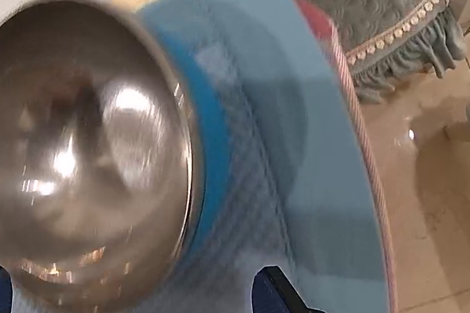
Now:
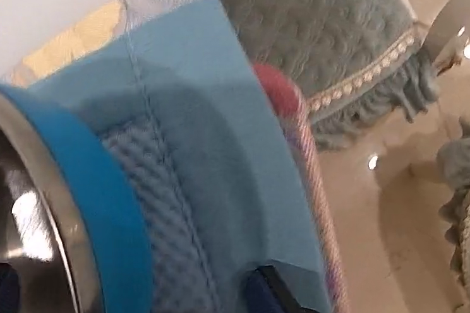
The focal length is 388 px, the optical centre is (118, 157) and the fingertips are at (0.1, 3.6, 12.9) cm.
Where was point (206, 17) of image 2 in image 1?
out of view
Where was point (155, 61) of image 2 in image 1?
[220, 1]
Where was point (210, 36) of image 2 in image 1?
out of view
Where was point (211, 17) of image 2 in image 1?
out of view
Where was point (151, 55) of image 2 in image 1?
out of view
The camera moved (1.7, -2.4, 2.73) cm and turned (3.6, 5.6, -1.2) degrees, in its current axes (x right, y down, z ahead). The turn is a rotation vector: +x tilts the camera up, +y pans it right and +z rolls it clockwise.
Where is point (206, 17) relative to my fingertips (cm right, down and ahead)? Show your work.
In image 1: out of view, so can't triangulate
Depth by eye ~ 12.9 cm
Right of the camera ~ 3.1 cm
Down from the camera ~ -4.9 cm
Offset = (right, down, depth) - fingertips = (3.1, -4.9, 12.9) - (0.1, 3.6, 12.9) = (3.0, -8.5, 0.0) cm
Between the fingers? no
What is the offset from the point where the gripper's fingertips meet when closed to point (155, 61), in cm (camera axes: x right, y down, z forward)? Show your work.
In image 1: (220, 1)
Lens distortion: too large to triangulate
Depth by eye ~ 13.7 cm
Right of the camera = (x - centre x) * depth / focal length = (155 - 118) * 13.7 / 388 = 1.3 cm
Down from the camera = (y - centre y) * depth / focal length = (61 - 157) * 13.7 / 388 = -3.4 cm
Offset = (right, down, depth) - fingertips = (1.3, -3.4, 13.7) - (0.1, 3.6, 12.9) = (1.2, -7.0, 0.8) cm
Between the fingers? no
